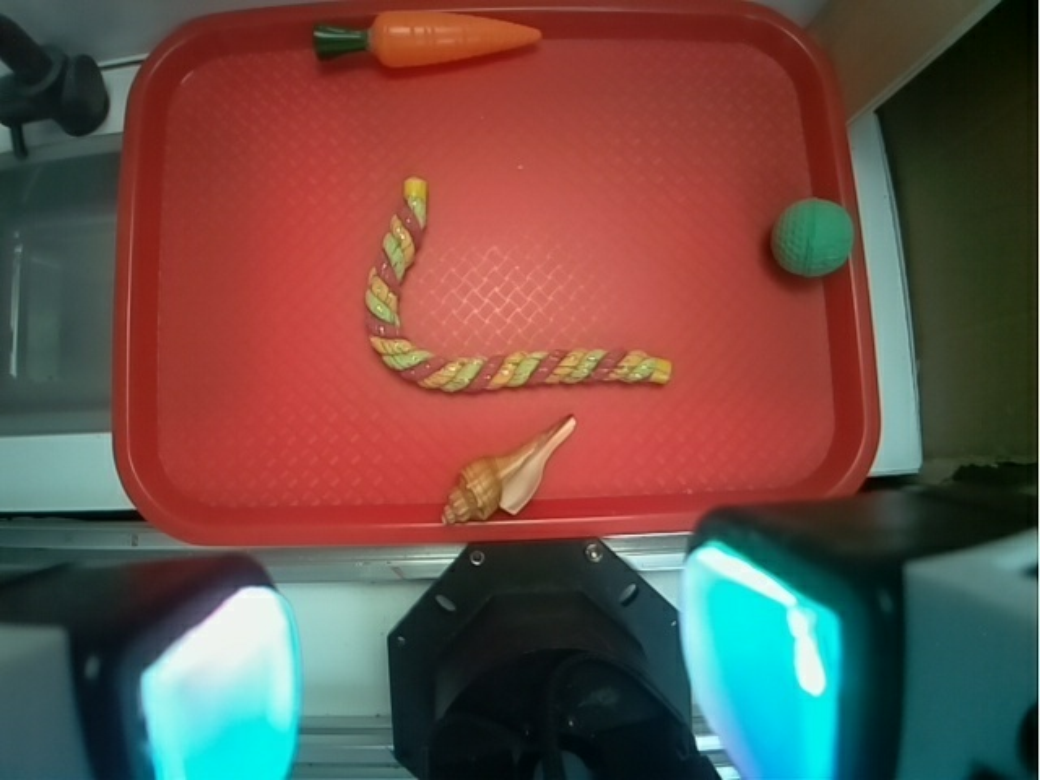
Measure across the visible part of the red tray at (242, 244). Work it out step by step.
Real size ~ 42.5 cm
Edges: (118, 276), (862, 263)
Size in the image = sqrt((862 - 118)**2 + (276 - 263)**2) = 744 px
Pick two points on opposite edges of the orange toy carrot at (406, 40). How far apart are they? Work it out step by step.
Real size ~ 13.4 cm
Edges: (314, 40), (538, 40)
Size in the image = 538 - 314 = 224 px
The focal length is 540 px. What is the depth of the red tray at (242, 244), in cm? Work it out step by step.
Distance = focal length * real size / size in the image = 540 * 42.5 / 744 = 30.8 cm
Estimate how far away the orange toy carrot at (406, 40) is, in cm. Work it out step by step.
Distance = focal length * real size / size in the image = 540 * 13.4 / 224 = 32.3 cm
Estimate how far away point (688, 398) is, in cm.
30.3
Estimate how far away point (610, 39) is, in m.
0.323
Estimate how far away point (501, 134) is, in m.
0.316
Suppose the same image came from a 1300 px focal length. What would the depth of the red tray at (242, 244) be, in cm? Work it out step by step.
Distance = focal length * real size / size in the image = 1300 * 42.5 / 744 = 74.3 cm
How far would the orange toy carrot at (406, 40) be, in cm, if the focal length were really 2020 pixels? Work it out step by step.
Distance = focal length * real size / size in the image = 2020 * 13.4 / 224 = 120.8 cm
